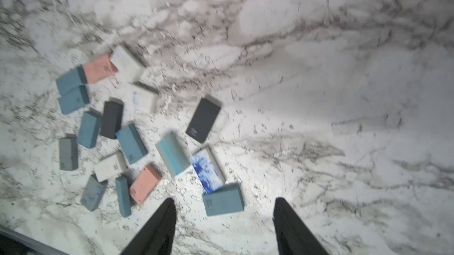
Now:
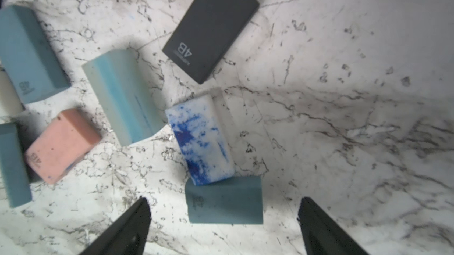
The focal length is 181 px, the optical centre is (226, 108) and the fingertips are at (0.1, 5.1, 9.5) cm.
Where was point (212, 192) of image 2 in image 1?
[215, 196]
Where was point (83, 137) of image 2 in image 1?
[154, 177]
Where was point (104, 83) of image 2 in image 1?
[163, 150]
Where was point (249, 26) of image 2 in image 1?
[219, 115]
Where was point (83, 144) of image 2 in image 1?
[155, 181]
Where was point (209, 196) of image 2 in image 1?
[214, 199]
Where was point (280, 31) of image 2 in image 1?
[232, 115]
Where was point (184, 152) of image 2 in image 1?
[199, 176]
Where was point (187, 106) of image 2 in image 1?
[198, 154]
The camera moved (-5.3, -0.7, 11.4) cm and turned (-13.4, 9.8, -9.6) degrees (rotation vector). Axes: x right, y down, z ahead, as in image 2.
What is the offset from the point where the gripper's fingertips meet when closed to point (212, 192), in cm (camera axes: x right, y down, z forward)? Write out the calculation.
Match in image 1: (215, 196)
Lens distortion: small, but non-square pixels can throw off triangulation
Depth ≈ 10.4 cm
Right of the camera ≈ -0.8 cm
Down from the camera ≈ 4.5 cm
Offset = (right, down, depth) - fingertips = (-0.8, 4.5, 10.4) - (0.1, 5.1, 9.5) = (-0.9, -0.6, 0.9) cm
Between the fingers? maybe
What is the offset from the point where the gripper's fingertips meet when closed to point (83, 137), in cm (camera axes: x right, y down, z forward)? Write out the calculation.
Match in image 1: (154, 177)
Lens distortion: small
Corrected for the turn = (154, 177) rotated by (13.4, -9.8, 9.6) degrees = (113, 120)
Shift in x = 113 - 83 = 30 px
Pixels from centre = 113 - 226 = -113 px
Depth = (focal length · move right - pixels from centre · move ahead) / shift = (181 · (-5.3) - (-113) · 11.4) / 30 = (-959.3 - (-1288.2)) / 30 = 328.9 / 30 = 11.0 cm
Right of the camera = (x - centre x) · depth / focal length = (83 - 226) · 11.0 / 181 = -8.7 cm
Down from the camera = (y - centre y) · depth / focal length = (137 - 108) · 11.0 / 181 = 1.8 cm
Offset = (right, down, depth) - fingertips = (-8.7, 1.8, 11.0) - (0.1, 5.1, 9.5) = (-8.8, -3.3, 1.5) cm
Between the fingers? no
